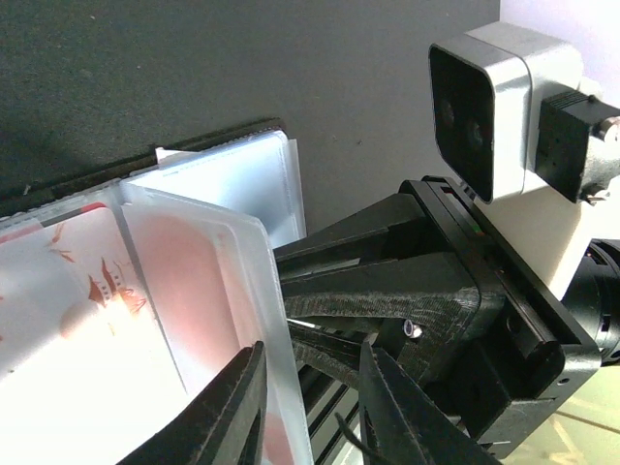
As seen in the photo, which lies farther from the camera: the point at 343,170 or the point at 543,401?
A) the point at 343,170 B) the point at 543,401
A
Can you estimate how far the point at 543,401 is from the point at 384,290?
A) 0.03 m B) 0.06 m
B
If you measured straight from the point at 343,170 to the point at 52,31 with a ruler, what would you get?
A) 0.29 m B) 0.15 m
B
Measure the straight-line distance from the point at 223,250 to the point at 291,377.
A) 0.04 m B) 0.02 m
A
